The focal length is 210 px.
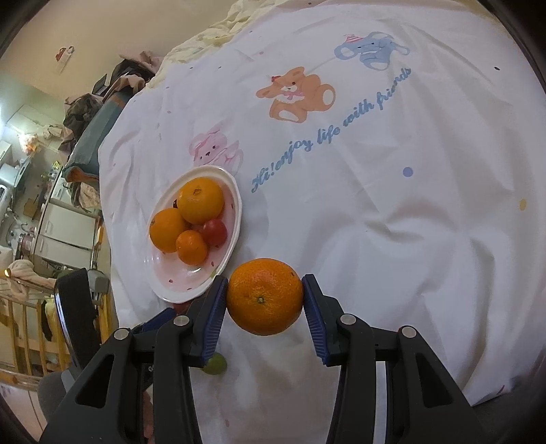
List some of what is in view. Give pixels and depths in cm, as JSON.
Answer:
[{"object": "mandarin orange", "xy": [264, 295], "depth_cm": 10.4}]

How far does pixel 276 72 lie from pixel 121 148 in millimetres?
476

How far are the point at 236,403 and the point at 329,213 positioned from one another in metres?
0.222

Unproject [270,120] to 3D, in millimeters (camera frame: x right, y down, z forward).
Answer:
(8, -146, 264)

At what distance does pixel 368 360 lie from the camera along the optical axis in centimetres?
5.3

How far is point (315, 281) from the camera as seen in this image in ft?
0.358

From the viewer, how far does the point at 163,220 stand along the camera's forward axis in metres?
0.262

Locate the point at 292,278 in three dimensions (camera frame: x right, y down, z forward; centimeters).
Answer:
(1.5, 2.8, 11.2)

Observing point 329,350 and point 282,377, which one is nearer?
point 329,350

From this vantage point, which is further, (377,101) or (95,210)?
(95,210)

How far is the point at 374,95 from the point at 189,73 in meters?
0.566

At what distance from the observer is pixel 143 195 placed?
37.9 cm

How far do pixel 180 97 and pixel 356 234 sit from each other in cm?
52.4

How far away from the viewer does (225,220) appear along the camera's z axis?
26.9cm

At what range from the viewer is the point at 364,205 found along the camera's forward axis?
0.182 meters

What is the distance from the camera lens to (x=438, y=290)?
12.1 cm

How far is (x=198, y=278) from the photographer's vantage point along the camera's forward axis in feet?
0.845

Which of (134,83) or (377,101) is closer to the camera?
(377,101)
